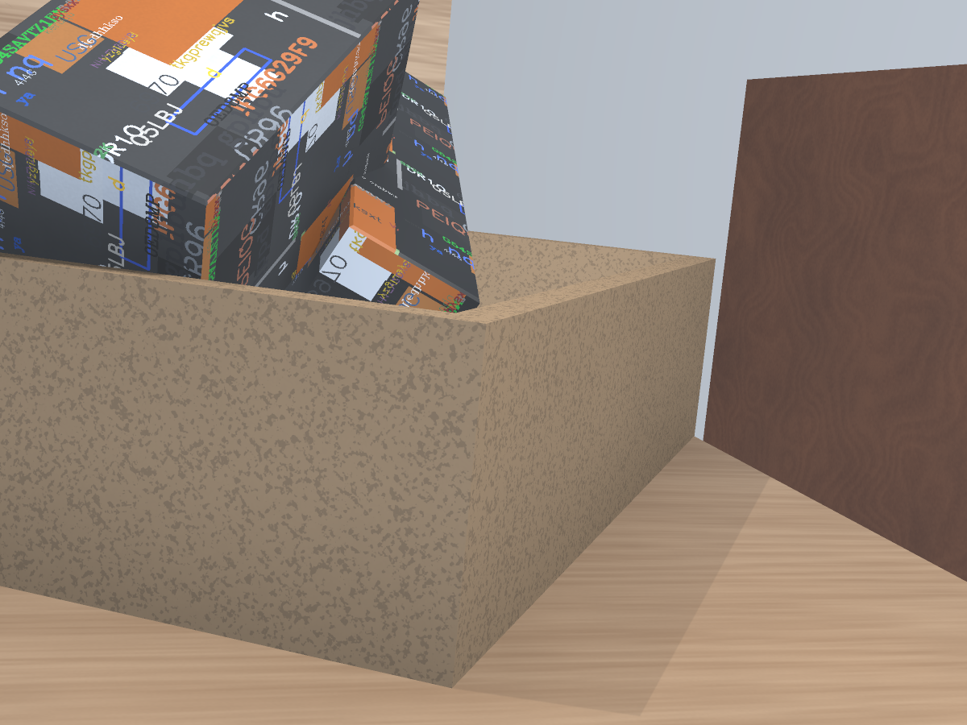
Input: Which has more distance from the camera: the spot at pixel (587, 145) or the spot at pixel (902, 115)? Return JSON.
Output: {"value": "spot at pixel (587, 145)"}
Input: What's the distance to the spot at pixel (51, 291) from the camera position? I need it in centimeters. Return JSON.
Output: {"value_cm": 28.3}
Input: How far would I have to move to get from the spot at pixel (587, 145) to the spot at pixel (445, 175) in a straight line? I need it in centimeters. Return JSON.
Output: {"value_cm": 410.9}
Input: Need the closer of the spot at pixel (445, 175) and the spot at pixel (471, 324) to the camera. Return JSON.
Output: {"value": "spot at pixel (471, 324)"}
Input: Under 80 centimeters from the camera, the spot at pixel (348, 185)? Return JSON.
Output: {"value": true}
